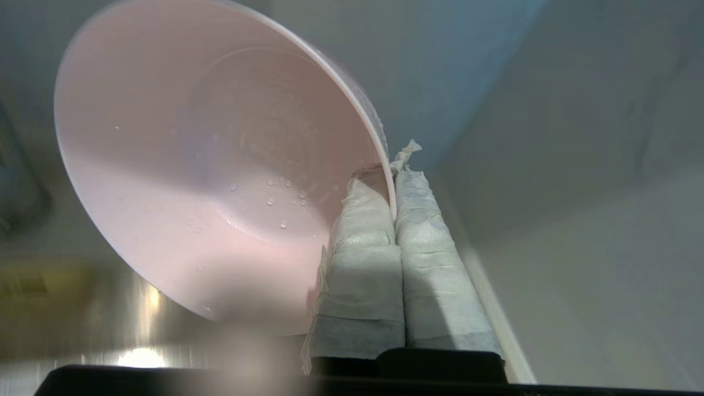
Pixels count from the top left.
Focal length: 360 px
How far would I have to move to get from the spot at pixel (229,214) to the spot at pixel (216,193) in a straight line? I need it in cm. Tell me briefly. ~1.3 cm
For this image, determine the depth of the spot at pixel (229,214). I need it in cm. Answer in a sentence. It's roughly 18.6 cm from the lens.
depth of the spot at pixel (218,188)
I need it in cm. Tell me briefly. Around 18.1 cm.
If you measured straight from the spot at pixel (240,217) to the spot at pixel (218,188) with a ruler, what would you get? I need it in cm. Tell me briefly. Straight line: 1.9 cm.
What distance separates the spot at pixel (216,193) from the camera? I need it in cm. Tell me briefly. Close to 18.2 cm.
